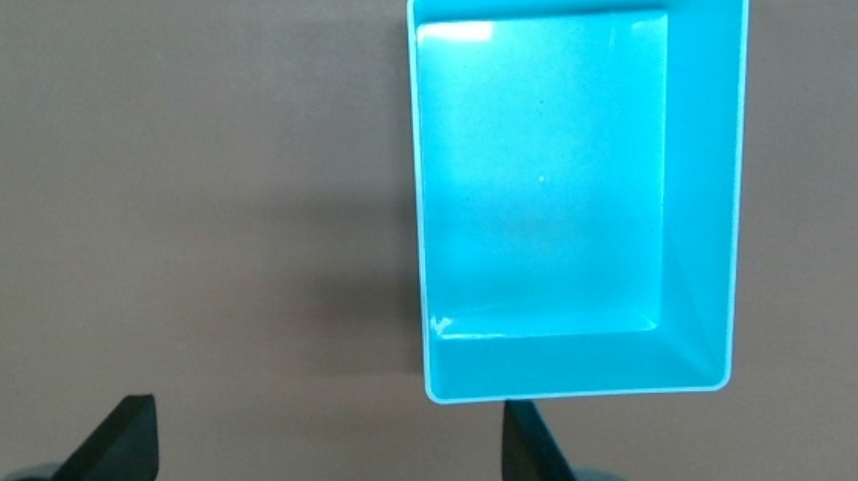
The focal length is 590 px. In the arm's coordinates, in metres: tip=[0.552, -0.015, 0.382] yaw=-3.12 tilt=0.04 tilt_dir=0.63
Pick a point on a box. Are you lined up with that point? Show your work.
Box: at (555, 200)
Where the gripper would land: (371, 207)
Gap right in the picture ≈ 0.168 m
Gap up in the picture ≈ 0.005 m
Picture right, in the arm's axes = (cos(yaw), sin(yaw)) = (cos(-3.12), sin(-3.12)) = (-1.000, -0.022)
Picture up, in the arm's axes = (-sin(yaw), cos(yaw)) = (0.022, -1.000)
Move = gap right * picture right + gap up * picture up = 0.168 * (-1.000, -0.022) + 0.005 * (0.022, -1.000) = (-0.168, -0.009) m
Goal = tip + move = (0.552, -0.015) + (-0.168, -0.009) = (0.384, -0.024) m
Distance to move = sqrt((-0.168)^2 + (-0.009)^2) = 0.168 m
Lined up (within 0.02 m)? 0.168 >= 0.02, so no
